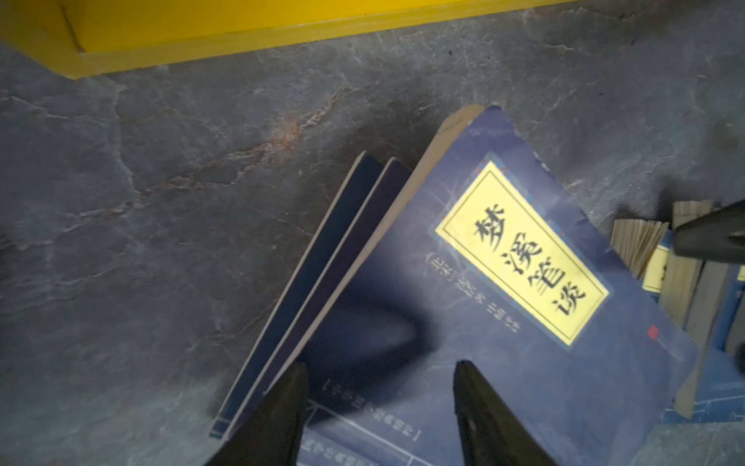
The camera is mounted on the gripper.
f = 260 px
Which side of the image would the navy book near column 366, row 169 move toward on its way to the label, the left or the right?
right
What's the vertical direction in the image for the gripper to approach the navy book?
up
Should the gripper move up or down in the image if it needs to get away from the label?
down
